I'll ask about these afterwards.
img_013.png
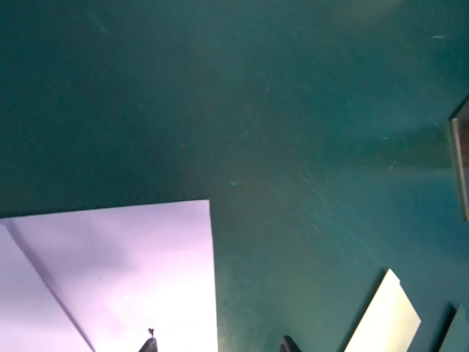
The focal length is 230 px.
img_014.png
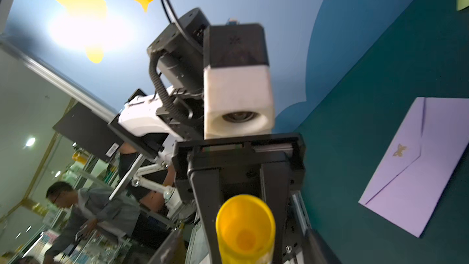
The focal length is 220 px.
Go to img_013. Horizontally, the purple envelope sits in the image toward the left.
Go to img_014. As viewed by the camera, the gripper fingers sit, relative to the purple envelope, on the left.
